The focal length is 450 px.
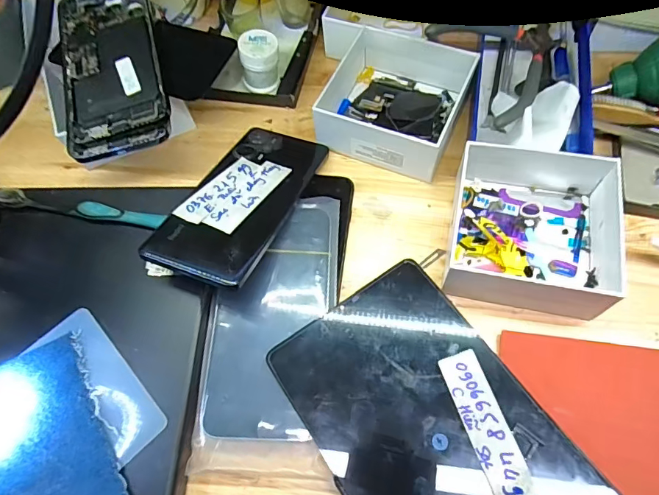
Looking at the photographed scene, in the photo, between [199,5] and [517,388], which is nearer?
[517,388]

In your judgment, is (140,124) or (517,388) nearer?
(517,388)

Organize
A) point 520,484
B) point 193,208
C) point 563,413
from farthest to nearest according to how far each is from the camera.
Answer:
point 193,208 > point 563,413 > point 520,484

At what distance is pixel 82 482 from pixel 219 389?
0.296ft

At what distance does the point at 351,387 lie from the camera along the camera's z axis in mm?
282

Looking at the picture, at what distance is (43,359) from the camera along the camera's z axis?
0.296m

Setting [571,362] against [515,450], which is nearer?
[515,450]

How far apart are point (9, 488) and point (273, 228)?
219mm

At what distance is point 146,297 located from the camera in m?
0.316

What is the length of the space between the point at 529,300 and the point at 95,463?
29.5cm

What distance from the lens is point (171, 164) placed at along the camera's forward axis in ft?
1.296

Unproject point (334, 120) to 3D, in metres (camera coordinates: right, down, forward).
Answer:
(0.004, -0.100, 0.356)

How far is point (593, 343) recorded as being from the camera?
29.9 cm

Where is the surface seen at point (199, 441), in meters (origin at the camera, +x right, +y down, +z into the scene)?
(-0.081, 0.122, 0.284)

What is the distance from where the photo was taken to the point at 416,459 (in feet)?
0.864

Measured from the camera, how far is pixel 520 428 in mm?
264

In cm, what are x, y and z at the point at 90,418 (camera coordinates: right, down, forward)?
(-14.7, 10.5, 27.8)

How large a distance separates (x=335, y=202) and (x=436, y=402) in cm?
15.8

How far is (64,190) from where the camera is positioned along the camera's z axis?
0.368 metres

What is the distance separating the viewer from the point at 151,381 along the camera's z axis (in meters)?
0.292

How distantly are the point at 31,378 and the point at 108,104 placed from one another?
0.656 ft

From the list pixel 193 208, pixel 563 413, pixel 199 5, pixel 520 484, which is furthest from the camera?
pixel 199 5

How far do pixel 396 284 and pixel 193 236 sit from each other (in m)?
0.140
